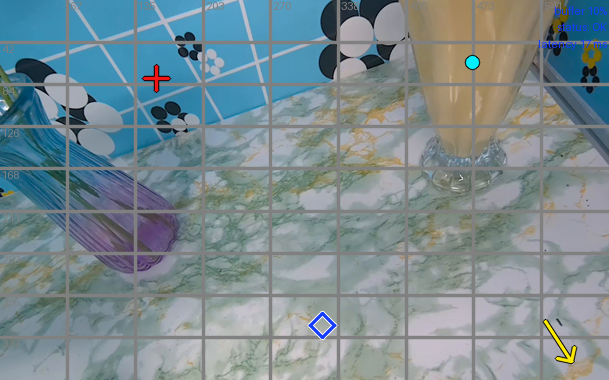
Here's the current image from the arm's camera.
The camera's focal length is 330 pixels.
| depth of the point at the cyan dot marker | 9.8 inches. |
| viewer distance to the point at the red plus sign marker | 21.0 inches. |
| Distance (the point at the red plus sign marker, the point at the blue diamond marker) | 17.4 inches. |
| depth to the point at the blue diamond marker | 12.5 inches. |
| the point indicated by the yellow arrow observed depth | 9.7 inches. |
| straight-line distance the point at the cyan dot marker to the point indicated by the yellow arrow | 9.3 inches. |
